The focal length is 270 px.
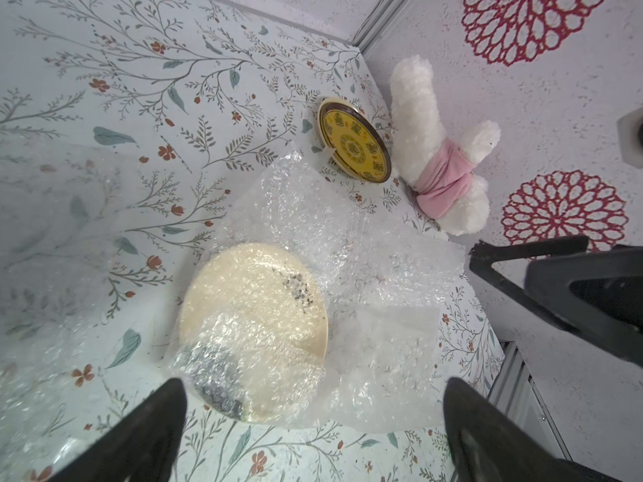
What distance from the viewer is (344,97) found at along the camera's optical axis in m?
0.510

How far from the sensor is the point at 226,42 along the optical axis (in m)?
0.366

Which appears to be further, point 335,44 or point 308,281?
point 335,44

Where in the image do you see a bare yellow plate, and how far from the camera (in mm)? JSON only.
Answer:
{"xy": [354, 139], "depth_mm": 465}

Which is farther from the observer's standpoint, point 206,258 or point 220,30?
point 220,30

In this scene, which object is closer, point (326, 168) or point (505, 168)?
point (326, 168)

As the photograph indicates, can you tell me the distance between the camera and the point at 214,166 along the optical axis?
29.7 cm

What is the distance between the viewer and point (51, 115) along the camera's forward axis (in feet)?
0.734

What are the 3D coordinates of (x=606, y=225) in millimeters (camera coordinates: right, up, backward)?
(486, 25, -464)

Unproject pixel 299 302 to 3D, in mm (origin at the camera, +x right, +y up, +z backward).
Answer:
(-25, -63, -293)

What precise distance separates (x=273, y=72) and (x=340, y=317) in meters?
0.349

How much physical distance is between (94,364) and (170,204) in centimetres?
13.4

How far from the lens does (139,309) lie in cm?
21.8

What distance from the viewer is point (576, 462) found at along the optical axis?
1.898 ft

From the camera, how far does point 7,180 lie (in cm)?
19.5

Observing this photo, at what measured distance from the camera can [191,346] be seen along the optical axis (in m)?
0.211

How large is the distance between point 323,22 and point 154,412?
2.209 ft

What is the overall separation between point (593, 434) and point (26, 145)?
94.8 cm
